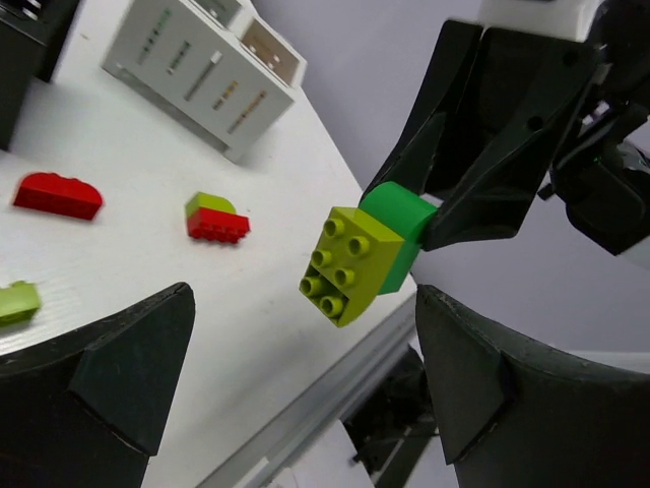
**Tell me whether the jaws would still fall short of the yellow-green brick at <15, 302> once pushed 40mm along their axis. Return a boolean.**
True

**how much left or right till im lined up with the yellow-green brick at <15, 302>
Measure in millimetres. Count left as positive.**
208

